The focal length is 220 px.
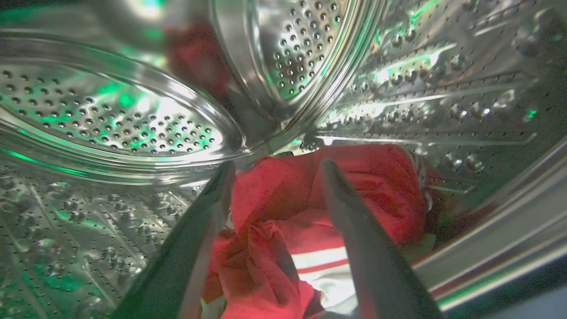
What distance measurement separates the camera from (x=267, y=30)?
0.973 ft

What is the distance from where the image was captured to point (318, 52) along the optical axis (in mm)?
337

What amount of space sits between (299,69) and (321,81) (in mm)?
42

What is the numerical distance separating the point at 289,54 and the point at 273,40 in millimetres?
33

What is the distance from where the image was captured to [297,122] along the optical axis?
37.7 centimetres

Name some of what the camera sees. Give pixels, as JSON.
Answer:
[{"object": "clothes", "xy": [283, 208]}, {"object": "perforated steel drum", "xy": [111, 119]}]

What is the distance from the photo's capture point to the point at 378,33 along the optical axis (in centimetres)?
29.1

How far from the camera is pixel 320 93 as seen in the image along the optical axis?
14.23 inches

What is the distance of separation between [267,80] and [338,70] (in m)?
0.11

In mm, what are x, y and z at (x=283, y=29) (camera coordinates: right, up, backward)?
(2, 176, -303)

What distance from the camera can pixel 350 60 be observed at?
0.33 meters

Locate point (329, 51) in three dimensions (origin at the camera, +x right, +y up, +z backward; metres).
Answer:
(0.074, 0.159, -0.336)

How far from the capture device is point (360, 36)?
311 millimetres

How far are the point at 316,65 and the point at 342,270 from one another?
0.975ft

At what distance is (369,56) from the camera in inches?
12.19
